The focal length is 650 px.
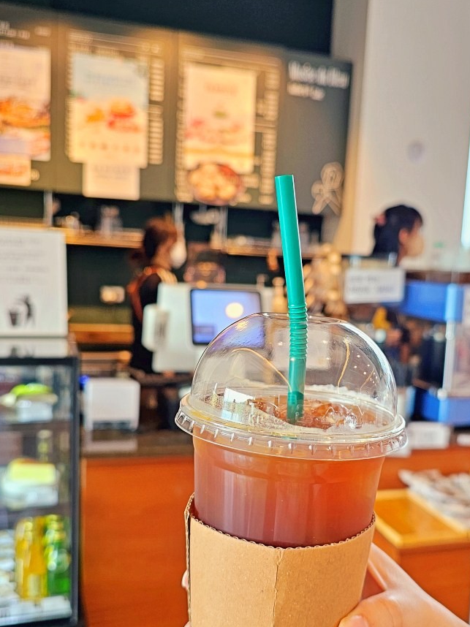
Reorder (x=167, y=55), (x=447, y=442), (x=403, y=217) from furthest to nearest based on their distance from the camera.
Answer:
(x=167, y=55)
(x=403, y=217)
(x=447, y=442)

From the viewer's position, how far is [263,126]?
5.10 metres

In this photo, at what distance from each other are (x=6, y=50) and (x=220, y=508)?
4.44 metres

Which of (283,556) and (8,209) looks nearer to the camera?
(283,556)

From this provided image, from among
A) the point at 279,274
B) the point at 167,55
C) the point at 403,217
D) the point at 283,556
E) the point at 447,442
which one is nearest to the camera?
the point at 283,556

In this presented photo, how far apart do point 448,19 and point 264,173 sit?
1.94 meters

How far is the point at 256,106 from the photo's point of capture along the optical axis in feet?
16.6

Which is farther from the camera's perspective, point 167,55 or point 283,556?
point 167,55

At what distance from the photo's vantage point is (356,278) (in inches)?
93.0

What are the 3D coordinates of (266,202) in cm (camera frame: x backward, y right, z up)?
(-519, 25, 87)

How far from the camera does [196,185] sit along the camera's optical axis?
4.99m

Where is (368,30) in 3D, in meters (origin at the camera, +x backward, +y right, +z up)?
(-5.08, 1.02, 2.17)

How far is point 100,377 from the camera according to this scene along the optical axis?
237 centimetres

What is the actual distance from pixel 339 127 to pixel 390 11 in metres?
0.93

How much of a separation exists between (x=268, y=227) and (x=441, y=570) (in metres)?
3.93

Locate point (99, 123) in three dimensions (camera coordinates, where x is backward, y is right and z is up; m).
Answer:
(-4.73, -0.95, 1.33)

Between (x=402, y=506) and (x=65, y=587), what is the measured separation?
1.17 m

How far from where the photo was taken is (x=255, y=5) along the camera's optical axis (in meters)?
5.53

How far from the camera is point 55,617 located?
2046 millimetres

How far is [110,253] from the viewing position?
17.3 feet

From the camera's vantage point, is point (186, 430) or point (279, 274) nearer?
point (186, 430)

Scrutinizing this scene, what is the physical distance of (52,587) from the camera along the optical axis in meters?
2.14

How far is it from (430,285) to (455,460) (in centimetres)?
66
